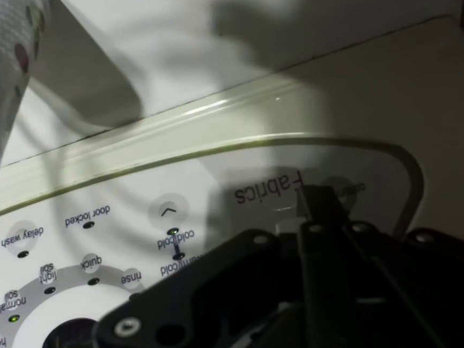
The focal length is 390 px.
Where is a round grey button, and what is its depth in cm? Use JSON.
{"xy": [169, 208], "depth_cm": 19.2}
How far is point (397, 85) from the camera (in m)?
0.192
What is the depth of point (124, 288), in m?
0.185
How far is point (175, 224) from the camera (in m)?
0.189
